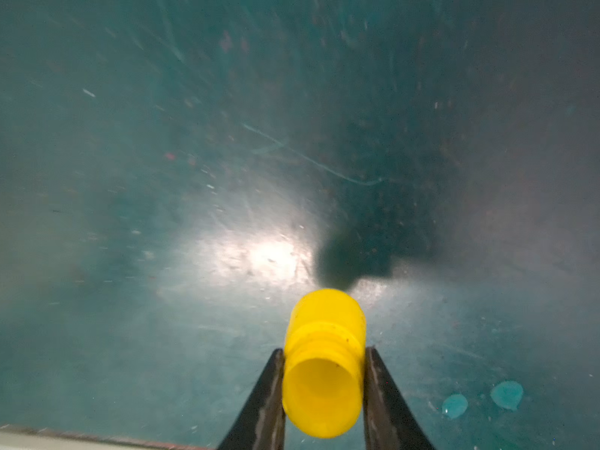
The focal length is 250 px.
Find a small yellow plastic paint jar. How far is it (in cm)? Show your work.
Pixel: (318, 352)
Edge pixels: (285, 361), (363, 365)
Span in the image = √((363 - 285)² + (365 - 361)²) = 78 px
Actual span ≈ 2.5 cm
Distance = focal length × actual span / span in the image = 250 × 2.5 / 78 = 8.0 cm
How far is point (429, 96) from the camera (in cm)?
10.2
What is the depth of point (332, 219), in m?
0.121
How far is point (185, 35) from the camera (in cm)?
10.6
